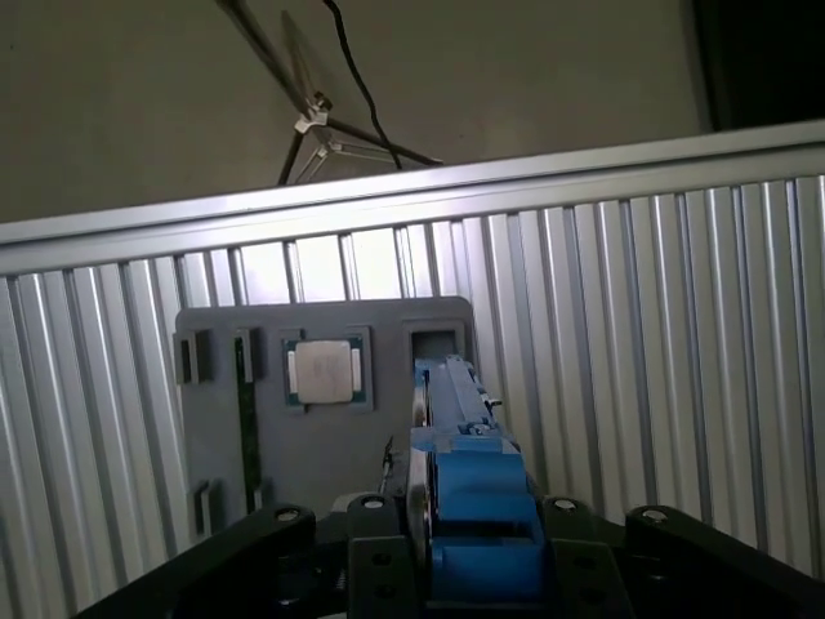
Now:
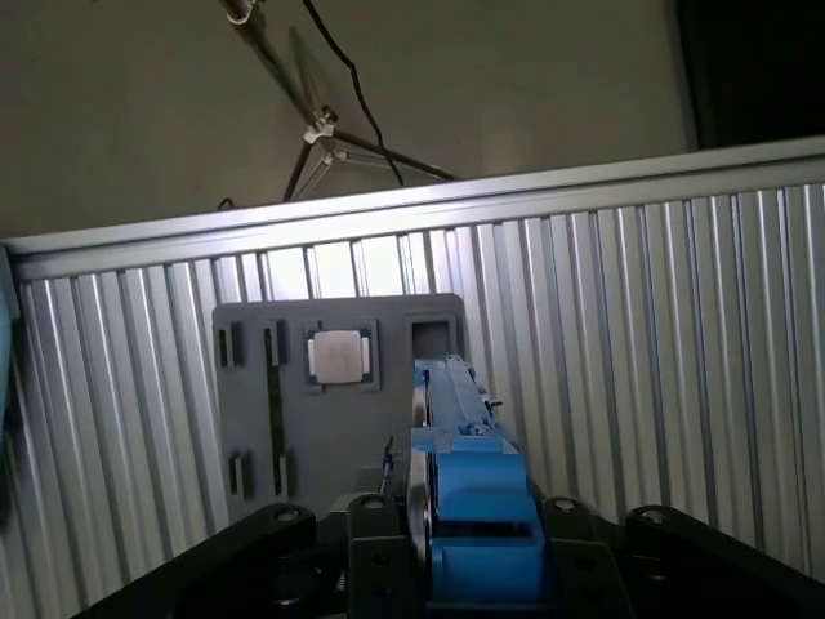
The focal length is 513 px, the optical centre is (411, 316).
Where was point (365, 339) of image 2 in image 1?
[356, 351]
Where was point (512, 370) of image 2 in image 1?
[530, 387]
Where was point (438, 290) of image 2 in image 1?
[443, 293]
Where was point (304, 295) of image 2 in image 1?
[285, 299]
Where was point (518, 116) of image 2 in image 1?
[523, 107]
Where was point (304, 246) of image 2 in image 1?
[285, 241]
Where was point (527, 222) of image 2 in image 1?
[548, 212]
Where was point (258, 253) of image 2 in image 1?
[230, 249]
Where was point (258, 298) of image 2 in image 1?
[230, 302]
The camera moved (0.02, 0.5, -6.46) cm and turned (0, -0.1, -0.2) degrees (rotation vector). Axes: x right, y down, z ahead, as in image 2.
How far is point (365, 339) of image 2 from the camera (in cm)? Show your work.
In image 1: (356, 351)
Lens distortion: small
Without the rotation = (356, 351) rotated by (0, 0.1, 0.2) degrees = (357, 351)
Shift in y = 351 − 339 = 12 px
Pixels from centre = 351 − 316 = 35 px
Depth = (focal length × move down − pixels from centre × move ahead) / shift = (513 × 0.5 − 35 × (-6.46)) / 12 = (256.5 − (-226.1)) / 12 = 482.6 / 12 = 40.2 cm
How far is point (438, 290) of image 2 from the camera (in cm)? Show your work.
In image 1: (443, 293)
Lens distortion: small
Without the rotation = (443, 293) rotated by (0, 0.1, 0.2) degrees = (444, 293)
Shift in x = 444 − 438 = 6 px, too small to triangulate
Depth by eye ≈ 42.3 cm
